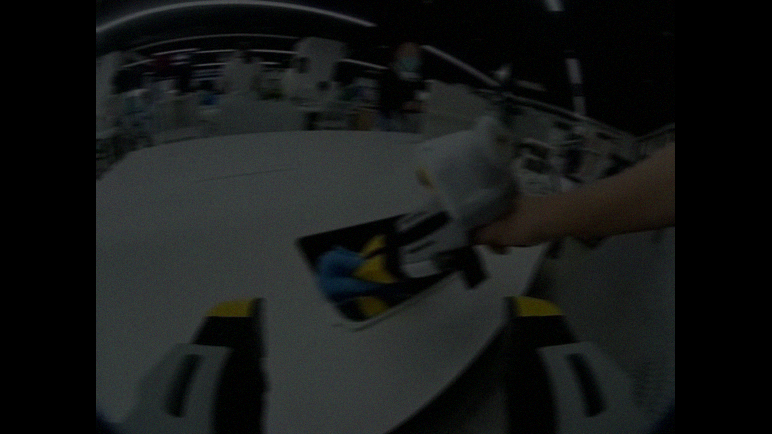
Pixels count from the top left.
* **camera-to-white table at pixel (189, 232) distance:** 0.26 m.
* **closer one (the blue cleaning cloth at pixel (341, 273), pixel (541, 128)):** The blue cleaning cloth at pixel (341, 273).
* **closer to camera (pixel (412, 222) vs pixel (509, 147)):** Pixel (509, 147).
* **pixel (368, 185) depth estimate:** 0.54 m.
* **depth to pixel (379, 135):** 1.30 m.
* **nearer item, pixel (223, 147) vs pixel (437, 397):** Pixel (437, 397).
